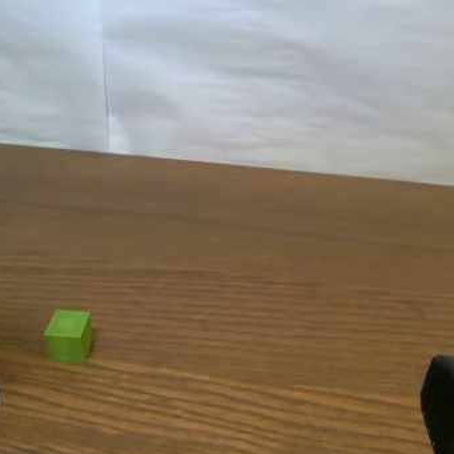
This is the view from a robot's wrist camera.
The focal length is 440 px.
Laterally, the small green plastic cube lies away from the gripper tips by 4.3in left.
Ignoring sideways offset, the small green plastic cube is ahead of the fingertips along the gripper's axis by 5.7in.
